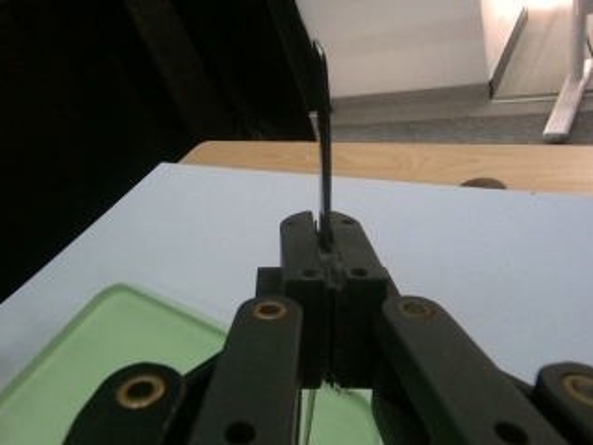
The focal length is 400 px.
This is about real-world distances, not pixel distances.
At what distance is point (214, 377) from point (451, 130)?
167.2cm

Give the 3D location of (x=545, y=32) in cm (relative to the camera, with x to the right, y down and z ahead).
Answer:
(111.2, -84.9, 182.3)

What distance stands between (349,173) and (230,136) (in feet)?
3.911

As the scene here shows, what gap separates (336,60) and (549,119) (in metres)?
0.911

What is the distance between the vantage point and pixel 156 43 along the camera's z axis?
1.333 metres

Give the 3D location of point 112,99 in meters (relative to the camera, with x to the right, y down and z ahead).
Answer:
(-0.596, -0.399, 1.276)

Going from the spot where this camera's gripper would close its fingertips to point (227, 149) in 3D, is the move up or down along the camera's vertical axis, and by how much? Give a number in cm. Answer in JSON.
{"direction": "up", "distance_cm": 13.9}

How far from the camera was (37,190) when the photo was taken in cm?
114.1

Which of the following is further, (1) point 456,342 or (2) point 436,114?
(2) point 436,114

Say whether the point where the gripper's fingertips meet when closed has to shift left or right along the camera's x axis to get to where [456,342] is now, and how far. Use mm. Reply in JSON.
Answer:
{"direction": "right", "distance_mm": 20}

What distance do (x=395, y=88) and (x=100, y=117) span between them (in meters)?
1.223

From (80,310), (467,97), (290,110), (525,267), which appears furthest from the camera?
(467,97)

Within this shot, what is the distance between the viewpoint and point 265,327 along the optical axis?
2.63 inches

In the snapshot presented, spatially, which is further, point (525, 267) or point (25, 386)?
point (25, 386)

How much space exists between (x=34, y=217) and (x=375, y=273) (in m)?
1.320

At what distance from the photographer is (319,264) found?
8.6 centimetres

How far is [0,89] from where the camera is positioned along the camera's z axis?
3.372 ft

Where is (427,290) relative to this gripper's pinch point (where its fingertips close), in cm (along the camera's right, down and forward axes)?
(10.1, 4.8, 21.8)

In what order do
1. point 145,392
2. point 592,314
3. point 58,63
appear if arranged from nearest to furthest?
point 145,392 < point 592,314 < point 58,63

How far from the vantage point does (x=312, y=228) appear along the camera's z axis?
0.355ft

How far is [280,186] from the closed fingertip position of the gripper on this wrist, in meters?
0.422

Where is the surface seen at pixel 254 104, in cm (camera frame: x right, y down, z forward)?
(-16.2, -45.5, 155.3)

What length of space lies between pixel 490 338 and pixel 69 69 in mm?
1298

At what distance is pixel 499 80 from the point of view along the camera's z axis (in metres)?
1.662

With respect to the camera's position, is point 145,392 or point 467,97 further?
point 467,97

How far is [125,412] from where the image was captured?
5.1cm

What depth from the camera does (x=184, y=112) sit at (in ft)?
4.763
